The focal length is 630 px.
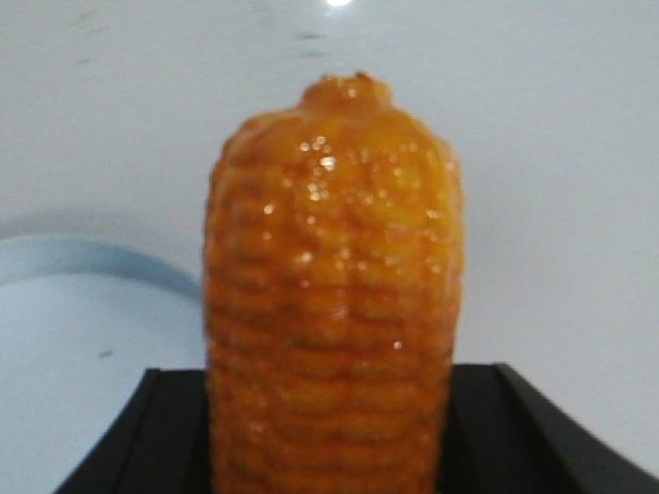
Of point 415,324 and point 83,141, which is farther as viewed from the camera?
point 83,141

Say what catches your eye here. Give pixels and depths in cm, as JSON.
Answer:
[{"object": "corn", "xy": [332, 337], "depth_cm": 8.5}]

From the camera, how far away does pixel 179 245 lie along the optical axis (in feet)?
0.779

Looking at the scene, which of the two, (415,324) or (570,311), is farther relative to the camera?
(570,311)

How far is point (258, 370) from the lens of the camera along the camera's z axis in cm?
8.8

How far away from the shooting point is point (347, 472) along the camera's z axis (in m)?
0.087

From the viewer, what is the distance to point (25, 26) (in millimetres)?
250

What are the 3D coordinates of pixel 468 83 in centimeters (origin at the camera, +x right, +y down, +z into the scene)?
(5.2, -6.1, 24.0)

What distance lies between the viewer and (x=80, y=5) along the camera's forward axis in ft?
0.820

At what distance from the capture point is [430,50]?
242 millimetres

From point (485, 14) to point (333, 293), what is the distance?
0.193 metres

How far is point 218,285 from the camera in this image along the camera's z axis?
92 millimetres

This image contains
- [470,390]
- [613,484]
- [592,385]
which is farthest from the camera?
[592,385]

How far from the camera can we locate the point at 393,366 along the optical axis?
8.7cm

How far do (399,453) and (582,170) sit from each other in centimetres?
17.6

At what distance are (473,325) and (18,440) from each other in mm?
171

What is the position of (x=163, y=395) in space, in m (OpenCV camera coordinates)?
(-0.026, 0.023, 0.100)

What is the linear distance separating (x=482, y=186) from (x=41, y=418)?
183 millimetres
